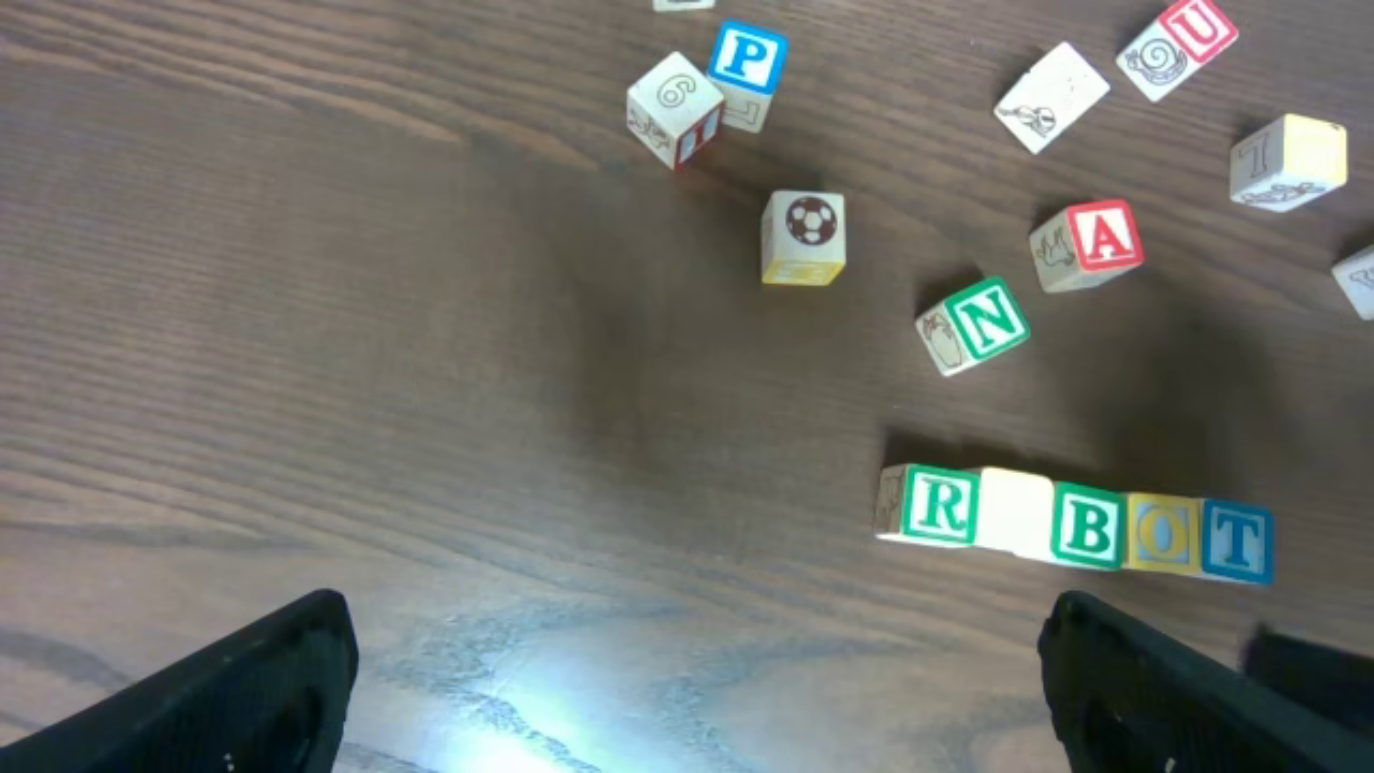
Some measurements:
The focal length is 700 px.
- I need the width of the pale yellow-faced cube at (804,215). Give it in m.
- Looks like 0.033 m.
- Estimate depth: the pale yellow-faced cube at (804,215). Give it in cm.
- About 28.3 cm.
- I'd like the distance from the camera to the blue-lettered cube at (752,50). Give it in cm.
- Around 29.6 cm.
